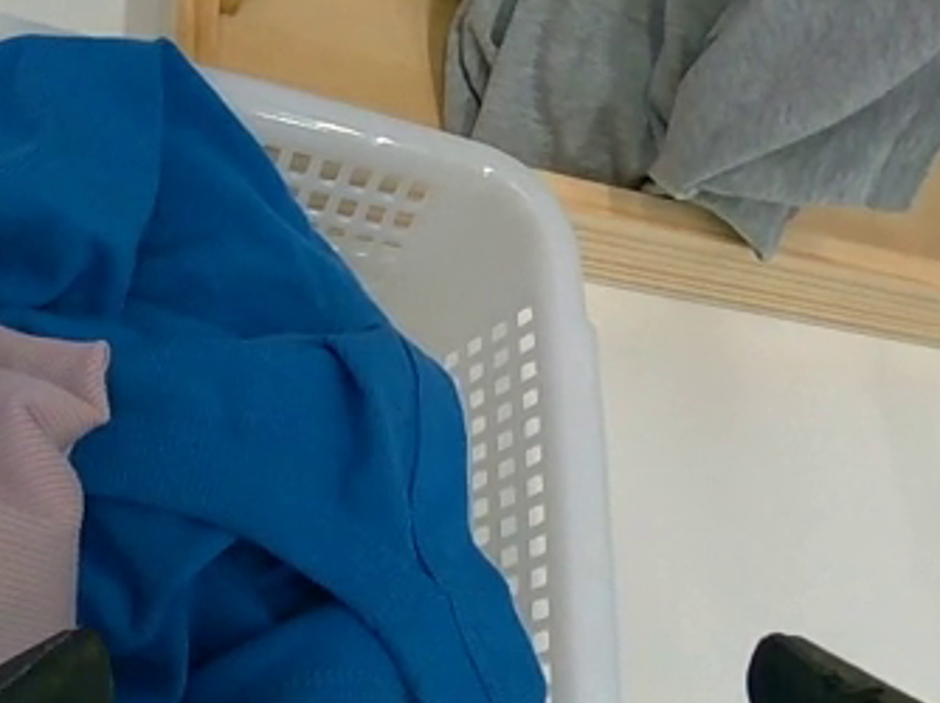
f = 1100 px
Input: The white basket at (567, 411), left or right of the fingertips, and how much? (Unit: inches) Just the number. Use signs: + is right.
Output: +1.5
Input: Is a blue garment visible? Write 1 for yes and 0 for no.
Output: 1
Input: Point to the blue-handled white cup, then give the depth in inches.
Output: not in view
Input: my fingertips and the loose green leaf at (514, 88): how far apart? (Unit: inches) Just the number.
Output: no loose green leaf visible
